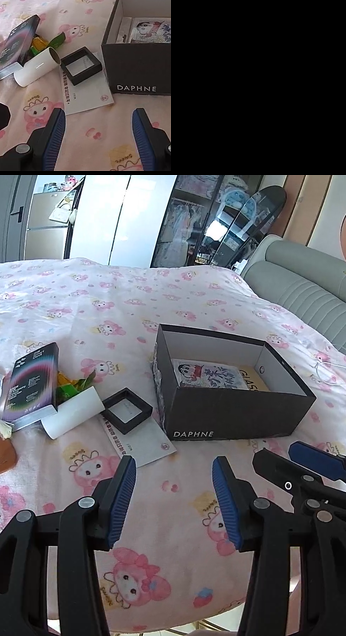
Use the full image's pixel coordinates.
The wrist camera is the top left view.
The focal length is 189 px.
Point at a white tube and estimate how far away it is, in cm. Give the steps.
Location: (36, 68)
Edges: (30, 59), (42, 76)
Size in the image = √((42 − 30)² + (76 − 59)²) = 21 px
Real size ≈ 4.2 cm
Distance = focal length × real size ÷ size in the image = 189 × 4.2 ÷ 21 = 37.8 cm
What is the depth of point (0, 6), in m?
0.641
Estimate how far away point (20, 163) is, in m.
0.067
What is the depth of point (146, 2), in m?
0.452
